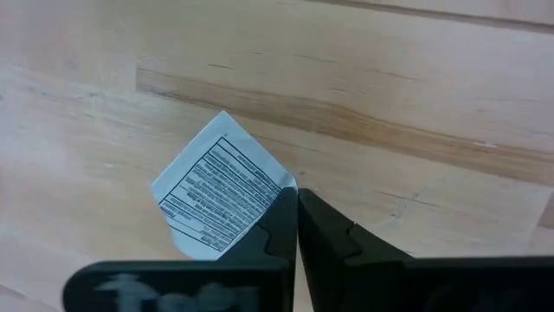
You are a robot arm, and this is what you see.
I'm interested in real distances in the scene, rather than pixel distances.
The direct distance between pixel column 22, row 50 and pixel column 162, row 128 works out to 7.6 cm.
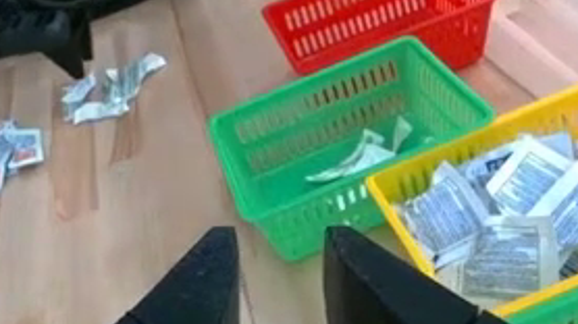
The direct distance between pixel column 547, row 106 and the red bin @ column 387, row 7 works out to 22.0 cm.
